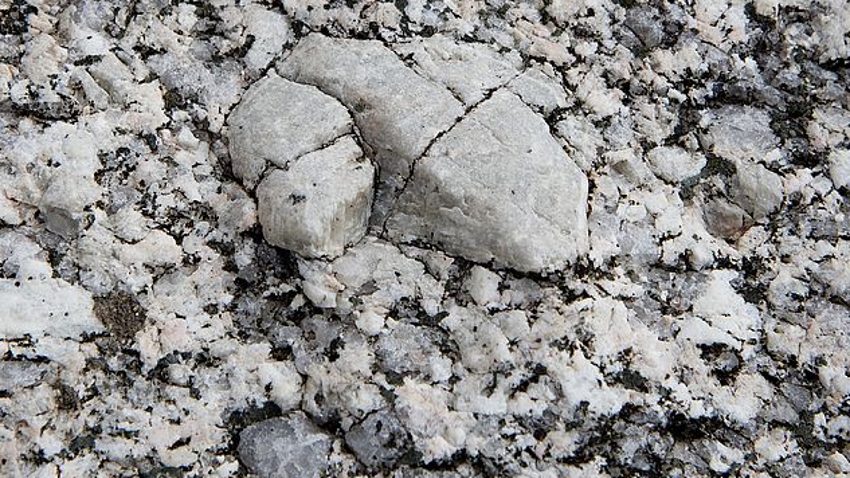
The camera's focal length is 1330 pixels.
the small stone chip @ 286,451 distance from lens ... 18 centimetres.
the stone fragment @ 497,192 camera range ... 19 centimetres.
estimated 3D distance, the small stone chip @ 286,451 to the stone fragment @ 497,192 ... 5 centimetres.
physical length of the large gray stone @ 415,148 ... 5 centimetres.
